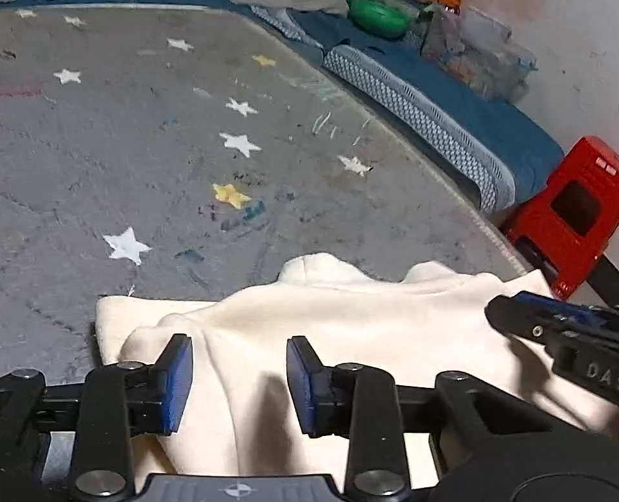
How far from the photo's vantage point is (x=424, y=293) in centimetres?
23.8

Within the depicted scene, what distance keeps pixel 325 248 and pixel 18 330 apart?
0.17m

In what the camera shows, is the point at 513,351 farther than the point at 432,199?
No

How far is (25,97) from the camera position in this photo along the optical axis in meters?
0.28

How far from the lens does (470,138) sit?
1.39 metres

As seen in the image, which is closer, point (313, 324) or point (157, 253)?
point (313, 324)

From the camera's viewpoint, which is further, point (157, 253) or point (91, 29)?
point (91, 29)

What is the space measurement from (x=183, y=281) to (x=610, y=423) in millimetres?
245

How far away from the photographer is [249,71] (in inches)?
16.55

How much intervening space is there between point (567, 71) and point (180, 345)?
208.2cm

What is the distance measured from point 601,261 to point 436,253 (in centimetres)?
185.1

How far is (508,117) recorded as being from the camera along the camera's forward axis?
68.46 inches

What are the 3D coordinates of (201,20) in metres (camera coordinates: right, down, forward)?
(-0.117, -0.263, 0.488)

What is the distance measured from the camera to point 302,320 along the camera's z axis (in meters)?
0.20

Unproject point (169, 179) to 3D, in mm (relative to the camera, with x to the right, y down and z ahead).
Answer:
(-82, -42, 269)

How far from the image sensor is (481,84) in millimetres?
1760

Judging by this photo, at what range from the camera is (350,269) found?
0.786 feet

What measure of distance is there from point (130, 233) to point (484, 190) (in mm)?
1274

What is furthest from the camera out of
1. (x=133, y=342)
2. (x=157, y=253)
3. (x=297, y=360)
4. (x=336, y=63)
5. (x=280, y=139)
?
(x=336, y=63)

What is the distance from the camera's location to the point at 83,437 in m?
0.07

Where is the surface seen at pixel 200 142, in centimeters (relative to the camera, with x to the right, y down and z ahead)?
(-7.2, -7.3, 30.9)

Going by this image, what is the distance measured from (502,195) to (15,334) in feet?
4.58

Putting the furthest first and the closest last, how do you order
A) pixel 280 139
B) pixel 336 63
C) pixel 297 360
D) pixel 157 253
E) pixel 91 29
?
pixel 336 63, pixel 91 29, pixel 280 139, pixel 157 253, pixel 297 360
